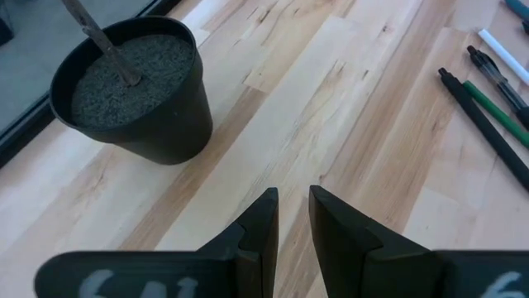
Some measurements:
Is the gripper's right side, from the camera's view, the side facing the green pencil at pixel (500,116)?
yes
If a horizontal line swept down the image from its top edge, which would it touch first, the black pen at pixel (480,58) or the black pencil at pixel (506,152)?
the black pen
If this image were rotated 180 degrees, which side of the gripper would the black pen at pixel (480,58) be on, right or left?
left
